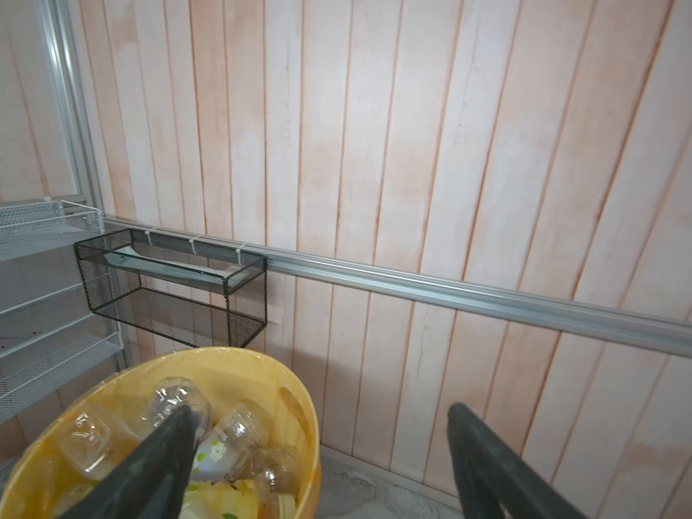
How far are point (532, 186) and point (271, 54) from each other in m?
0.427

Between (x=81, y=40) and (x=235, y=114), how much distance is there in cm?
36.0

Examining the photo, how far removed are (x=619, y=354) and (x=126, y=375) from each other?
25.46 inches

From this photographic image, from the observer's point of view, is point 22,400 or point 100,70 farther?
point 100,70

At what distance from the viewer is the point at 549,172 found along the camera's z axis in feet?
1.318

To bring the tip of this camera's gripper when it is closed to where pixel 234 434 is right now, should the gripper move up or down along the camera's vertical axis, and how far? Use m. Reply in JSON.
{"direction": "down", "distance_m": 0.153}

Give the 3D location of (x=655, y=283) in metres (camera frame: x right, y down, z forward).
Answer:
(0.385, 0.028, 0.404)

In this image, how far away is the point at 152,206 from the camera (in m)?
0.585

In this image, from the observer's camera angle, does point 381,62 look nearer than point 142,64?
Yes

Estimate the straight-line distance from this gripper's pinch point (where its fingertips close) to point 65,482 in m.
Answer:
0.341

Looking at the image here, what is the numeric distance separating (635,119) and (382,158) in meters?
0.289

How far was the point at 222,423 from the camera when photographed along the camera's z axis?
14.01 inches

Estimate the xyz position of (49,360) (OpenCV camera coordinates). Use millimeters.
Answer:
(-620, 197, 551)

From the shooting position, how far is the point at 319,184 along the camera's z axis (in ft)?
1.604

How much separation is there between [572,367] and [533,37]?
42.3cm

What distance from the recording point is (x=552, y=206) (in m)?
0.411

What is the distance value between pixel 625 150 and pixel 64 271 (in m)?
0.970

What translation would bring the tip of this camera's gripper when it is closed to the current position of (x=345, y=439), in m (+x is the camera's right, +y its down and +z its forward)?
(0.006, 0.304, 0.523)

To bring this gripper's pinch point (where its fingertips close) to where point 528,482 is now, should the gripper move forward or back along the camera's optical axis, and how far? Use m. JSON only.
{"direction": "back", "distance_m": 0.029}

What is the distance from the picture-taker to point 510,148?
1.332 feet

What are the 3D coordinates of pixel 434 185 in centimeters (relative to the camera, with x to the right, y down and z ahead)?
(12.7, -10.4, 44.4)

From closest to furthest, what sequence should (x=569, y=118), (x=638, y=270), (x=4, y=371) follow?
(x=569, y=118) < (x=638, y=270) < (x=4, y=371)

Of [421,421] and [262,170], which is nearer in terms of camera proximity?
[262,170]

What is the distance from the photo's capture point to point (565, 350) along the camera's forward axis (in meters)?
0.458

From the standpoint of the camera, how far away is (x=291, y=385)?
36.0 cm

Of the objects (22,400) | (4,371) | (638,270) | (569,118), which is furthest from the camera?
(4,371)

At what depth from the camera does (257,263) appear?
1.572ft
